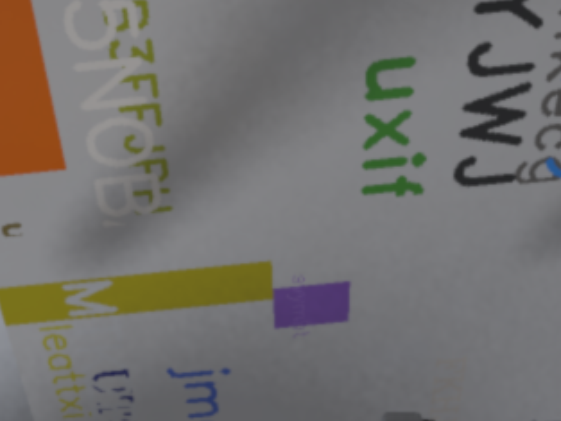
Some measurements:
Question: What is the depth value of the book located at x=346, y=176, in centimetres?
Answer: 10.2 centimetres from the camera.

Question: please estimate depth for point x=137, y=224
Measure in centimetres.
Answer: I'd estimate 10.0 centimetres.

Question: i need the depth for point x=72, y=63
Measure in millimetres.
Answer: Looks like 85 millimetres.

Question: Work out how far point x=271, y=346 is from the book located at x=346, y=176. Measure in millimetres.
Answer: Roughly 35 millimetres in a straight line.

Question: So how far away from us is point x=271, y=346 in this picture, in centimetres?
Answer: It's about 11.7 centimetres away.

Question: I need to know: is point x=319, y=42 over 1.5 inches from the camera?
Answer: Yes

